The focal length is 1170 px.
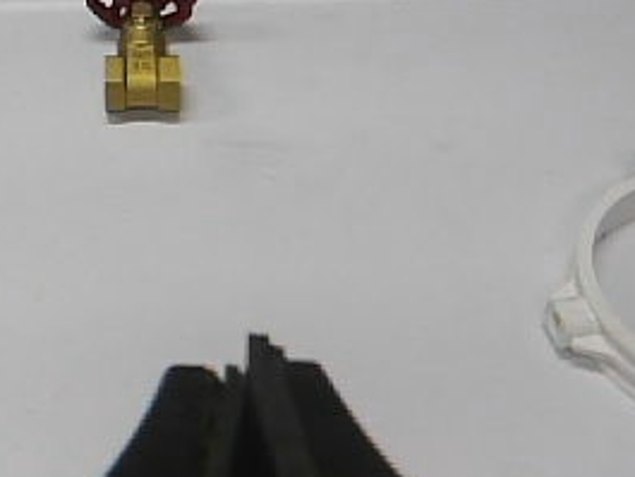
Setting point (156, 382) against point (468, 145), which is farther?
point (468, 145)

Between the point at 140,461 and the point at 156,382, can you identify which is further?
the point at 156,382

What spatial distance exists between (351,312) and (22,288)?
0.411 ft

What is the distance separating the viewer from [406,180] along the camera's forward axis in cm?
50.0

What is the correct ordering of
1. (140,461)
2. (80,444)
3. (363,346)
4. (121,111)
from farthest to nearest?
(121,111) > (363,346) > (80,444) > (140,461)

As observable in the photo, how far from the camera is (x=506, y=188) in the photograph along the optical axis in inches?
19.77

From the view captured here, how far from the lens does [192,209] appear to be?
0.480 meters

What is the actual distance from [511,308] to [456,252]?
0.033m

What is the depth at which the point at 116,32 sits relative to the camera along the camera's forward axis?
558 mm

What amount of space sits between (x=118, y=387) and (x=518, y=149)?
210mm

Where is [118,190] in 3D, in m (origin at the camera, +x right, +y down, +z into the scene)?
(-0.083, -0.020, 0.484)

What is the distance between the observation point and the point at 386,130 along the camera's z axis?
1.714 feet

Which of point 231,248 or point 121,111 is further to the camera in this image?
point 121,111

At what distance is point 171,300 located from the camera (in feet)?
1.459

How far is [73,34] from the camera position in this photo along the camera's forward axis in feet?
1.817

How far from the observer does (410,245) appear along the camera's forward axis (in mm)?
474

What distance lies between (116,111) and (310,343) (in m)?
0.152

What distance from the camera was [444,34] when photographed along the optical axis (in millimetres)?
573

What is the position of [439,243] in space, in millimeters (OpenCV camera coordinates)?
(49, 2, 476)

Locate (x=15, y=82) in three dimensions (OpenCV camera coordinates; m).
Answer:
(-0.138, -0.071, 0.526)

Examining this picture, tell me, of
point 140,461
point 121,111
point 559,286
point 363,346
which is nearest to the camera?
point 140,461

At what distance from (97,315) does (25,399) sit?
0.044 meters

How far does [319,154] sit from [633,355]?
0.158m
